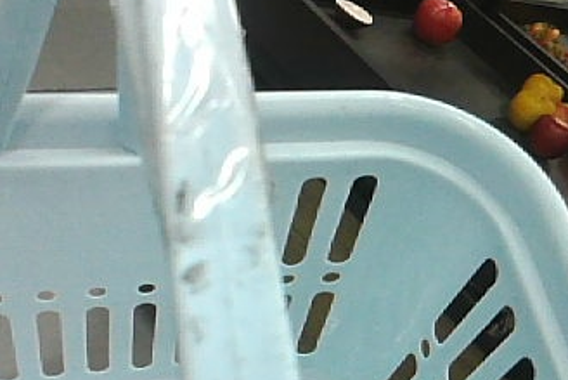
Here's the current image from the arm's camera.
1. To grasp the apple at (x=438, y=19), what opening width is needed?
roughly 9 cm
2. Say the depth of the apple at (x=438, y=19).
roughly 166 cm
